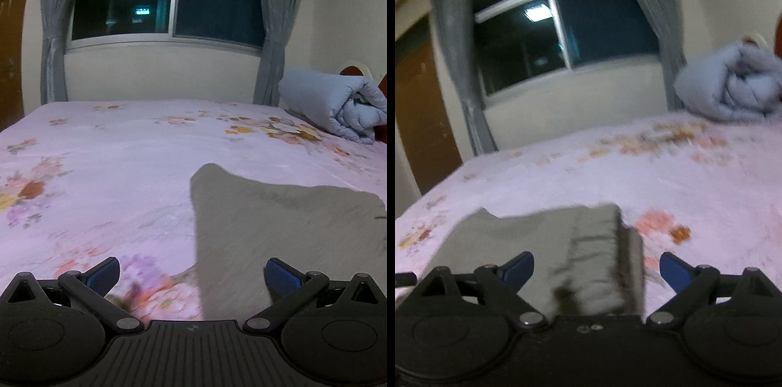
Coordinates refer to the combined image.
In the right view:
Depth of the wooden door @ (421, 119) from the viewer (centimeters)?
The camera is 172.5 cm from the wooden door @ (421, 119).
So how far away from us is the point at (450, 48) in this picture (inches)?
That's 52.3 in.
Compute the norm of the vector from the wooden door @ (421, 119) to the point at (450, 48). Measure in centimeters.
My estimate is 81.6 cm.
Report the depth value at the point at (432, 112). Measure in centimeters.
About 169.5 cm.
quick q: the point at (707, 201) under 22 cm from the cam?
no
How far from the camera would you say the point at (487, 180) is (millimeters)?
Depth: 788 mm.
